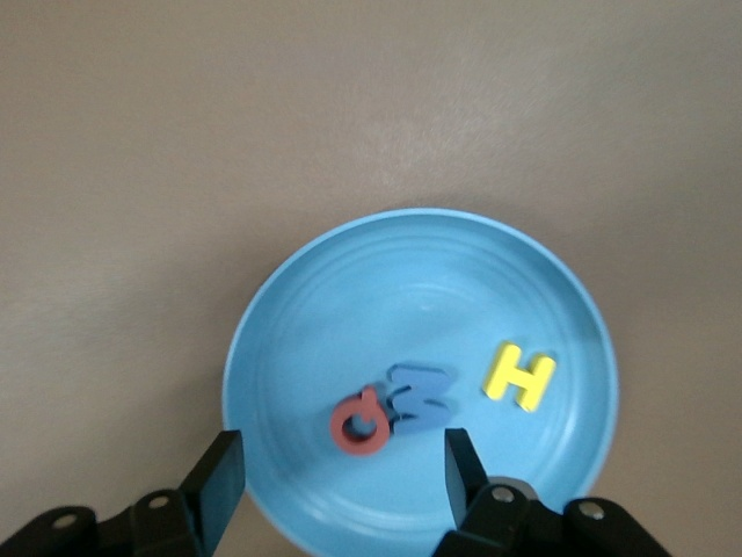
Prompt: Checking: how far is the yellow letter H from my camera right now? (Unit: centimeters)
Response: approx. 23.7 cm

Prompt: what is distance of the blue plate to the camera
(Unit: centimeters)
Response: approx. 23.4 cm

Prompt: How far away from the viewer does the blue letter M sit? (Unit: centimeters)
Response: approx. 24.0 cm

